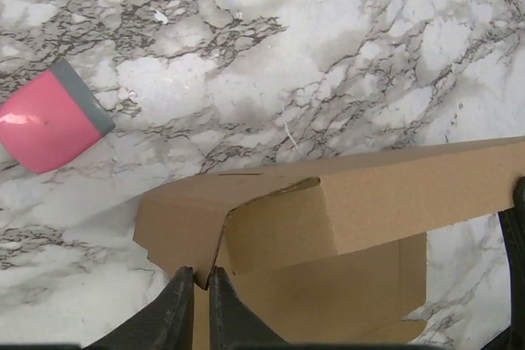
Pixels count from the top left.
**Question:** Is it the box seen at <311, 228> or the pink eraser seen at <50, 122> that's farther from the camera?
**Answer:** pink eraser

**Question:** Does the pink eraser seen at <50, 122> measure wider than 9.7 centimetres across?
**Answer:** no

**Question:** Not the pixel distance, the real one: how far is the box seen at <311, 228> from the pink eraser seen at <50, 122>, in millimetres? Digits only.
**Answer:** 144

